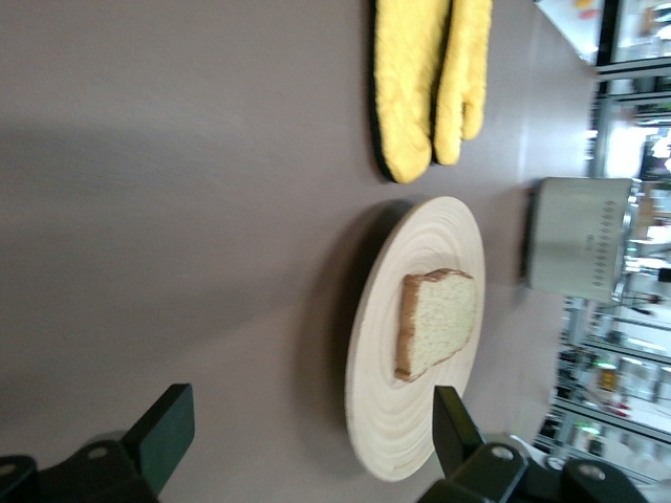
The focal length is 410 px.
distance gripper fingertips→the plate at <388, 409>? about 0.282 meters
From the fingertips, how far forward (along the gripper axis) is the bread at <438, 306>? about 0.285 meters
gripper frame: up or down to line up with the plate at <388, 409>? down
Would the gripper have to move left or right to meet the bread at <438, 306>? right
